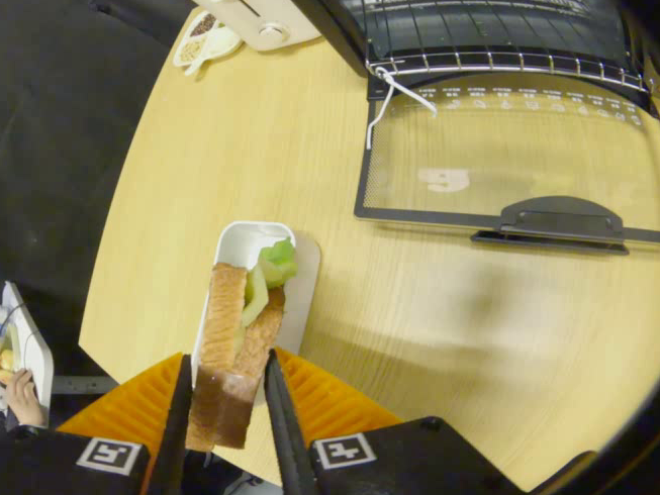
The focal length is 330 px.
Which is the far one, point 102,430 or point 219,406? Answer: point 219,406
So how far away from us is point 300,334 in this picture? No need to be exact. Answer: 25 centimeters
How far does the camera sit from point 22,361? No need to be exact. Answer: 43 centimeters
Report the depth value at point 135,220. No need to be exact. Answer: 38 centimeters
